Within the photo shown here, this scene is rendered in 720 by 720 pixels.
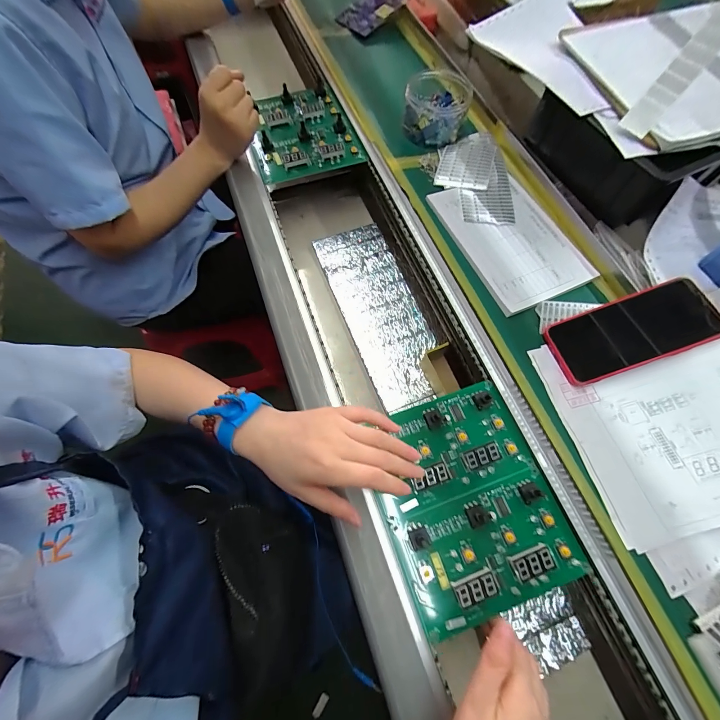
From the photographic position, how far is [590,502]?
0.310m

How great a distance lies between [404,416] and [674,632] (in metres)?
0.288

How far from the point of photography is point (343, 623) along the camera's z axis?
419 millimetres

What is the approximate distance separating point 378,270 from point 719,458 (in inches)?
18.36

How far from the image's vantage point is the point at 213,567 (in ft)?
0.971

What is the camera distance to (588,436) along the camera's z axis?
0.343 meters

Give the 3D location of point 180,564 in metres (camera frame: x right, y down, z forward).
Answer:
(-0.145, 0.165, 0.264)

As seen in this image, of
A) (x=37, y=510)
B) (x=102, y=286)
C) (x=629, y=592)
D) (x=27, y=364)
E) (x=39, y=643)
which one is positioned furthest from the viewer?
(x=102, y=286)

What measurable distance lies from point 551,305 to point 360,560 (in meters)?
0.349

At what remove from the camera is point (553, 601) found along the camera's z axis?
0.380m

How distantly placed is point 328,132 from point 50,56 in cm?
34.3

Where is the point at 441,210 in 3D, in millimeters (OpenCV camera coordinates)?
(113, -208, 454)

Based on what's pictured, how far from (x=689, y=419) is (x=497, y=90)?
609 millimetres

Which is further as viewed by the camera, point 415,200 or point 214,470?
point 415,200

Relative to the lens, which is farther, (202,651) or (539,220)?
(539,220)

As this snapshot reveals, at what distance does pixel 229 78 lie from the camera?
42.3 cm

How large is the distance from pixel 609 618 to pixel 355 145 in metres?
0.667

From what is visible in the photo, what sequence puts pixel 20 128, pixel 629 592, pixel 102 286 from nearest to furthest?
pixel 629 592
pixel 20 128
pixel 102 286

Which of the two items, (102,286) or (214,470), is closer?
(214,470)

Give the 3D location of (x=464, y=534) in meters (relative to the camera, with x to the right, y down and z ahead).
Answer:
(0.101, 0.170, 0.317)

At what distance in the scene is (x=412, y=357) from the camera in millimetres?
491

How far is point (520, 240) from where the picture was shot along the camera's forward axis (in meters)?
0.435

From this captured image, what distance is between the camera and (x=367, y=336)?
1.669 feet
